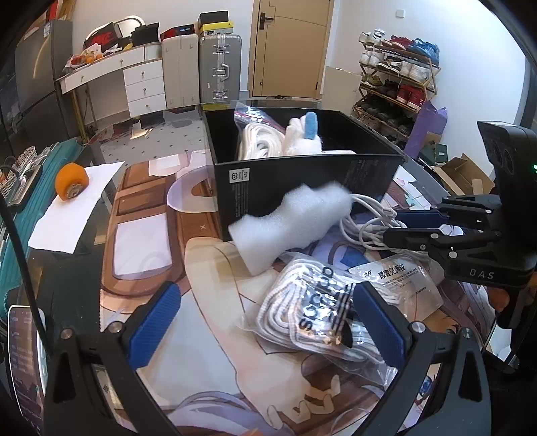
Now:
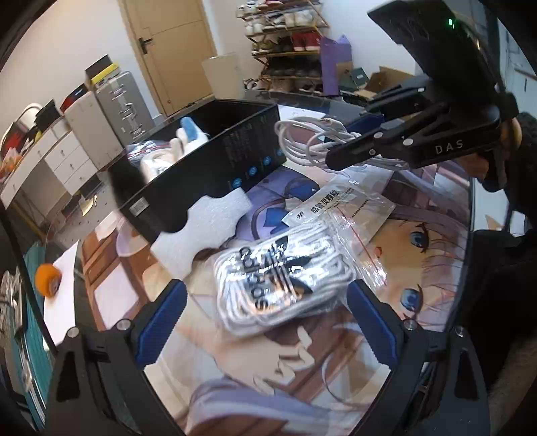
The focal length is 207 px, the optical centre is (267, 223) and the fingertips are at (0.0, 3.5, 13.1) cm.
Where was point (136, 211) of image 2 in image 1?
[233, 178]
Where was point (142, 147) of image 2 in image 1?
[252, 113]
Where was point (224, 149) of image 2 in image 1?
[347, 170]
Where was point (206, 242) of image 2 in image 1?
[296, 243]
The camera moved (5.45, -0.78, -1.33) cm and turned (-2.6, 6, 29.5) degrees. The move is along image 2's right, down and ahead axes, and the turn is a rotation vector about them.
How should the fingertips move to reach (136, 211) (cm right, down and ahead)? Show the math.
Match in image 1: (233, 178)
Lens distortion: too large to triangulate
Depth ≈ 13.3 cm
Right of the camera ≈ -9.9 cm
Down from the camera ≈ -0.9 cm
From the fingertips = (right, down, depth) − fingertips = (-9.9, -0.9, 13.3) − (0.0, 3.5, 13.1) = (-9.9, -4.4, 0.2) cm
Between the fingers? no
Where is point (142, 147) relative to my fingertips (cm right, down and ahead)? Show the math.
Match in image 1: (252, 113)
Lens distortion: too large to triangulate
Depth ≈ 19.2 cm
Right of the camera ≈ -14.1 cm
Down from the camera ≈ -8.6 cm
From the fingertips = (right, down, depth) − fingertips = (-14.1, -8.6, 19.2) − (0.0, 3.5, 13.1) = (-14.1, -12.1, 6.1) cm
Between the fingers? no
